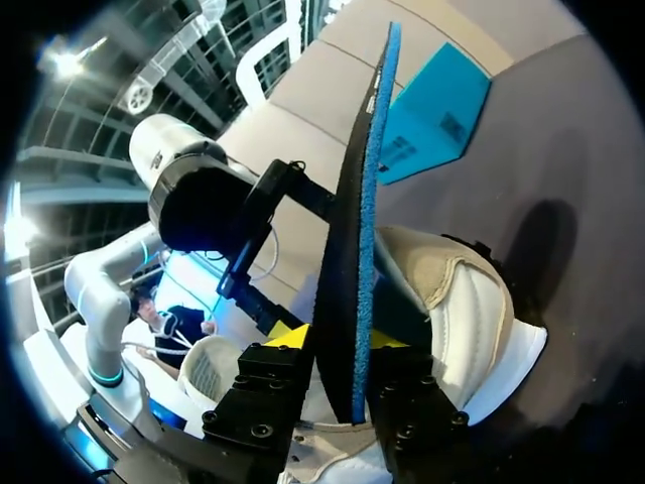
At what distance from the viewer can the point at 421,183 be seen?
15.07 inches

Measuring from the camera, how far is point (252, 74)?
346.0cm

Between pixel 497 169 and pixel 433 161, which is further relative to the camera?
pixel 433 161

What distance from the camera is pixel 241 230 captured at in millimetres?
159

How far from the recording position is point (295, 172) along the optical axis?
15.5 centimetres

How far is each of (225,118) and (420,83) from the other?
6.504 metres

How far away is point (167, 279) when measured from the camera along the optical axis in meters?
1.592

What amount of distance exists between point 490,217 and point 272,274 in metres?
1.850

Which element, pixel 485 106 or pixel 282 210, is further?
pixel 282 210

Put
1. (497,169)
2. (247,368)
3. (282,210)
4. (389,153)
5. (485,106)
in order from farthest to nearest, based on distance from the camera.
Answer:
1. (282,210)
2. (389,153)
3. (485,106)
4. (497,169)
5. (247,368)

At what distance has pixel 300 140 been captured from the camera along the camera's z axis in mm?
1614

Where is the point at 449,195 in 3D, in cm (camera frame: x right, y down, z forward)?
(16.3, -7.6, 26.8)

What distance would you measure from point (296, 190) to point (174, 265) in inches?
81.39

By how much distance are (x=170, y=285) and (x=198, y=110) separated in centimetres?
466.9

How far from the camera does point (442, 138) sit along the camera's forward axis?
0.922 feet

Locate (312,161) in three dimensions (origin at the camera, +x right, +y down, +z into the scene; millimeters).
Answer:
(-193, -701, 1620)

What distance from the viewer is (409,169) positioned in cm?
44.2

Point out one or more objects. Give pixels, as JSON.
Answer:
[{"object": "insole", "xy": [353, 253]}]
